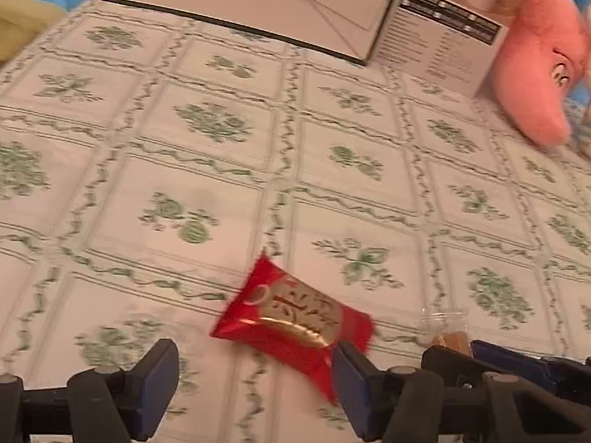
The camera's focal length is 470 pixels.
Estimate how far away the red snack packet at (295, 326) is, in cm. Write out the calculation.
Physical span ≈ 3.4 cm
Opposite edges: (277, 358), (317, 290)
Span in the image = √((317 - 277)² + (358 - 290)²) = 79 px
Distance from the camera = focal length · physical span / span in the image = 470 · 3.4 / 79 = 20.2 cm
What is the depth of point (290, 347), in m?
0.187
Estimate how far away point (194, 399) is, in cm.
18.4
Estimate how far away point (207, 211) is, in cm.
25.4
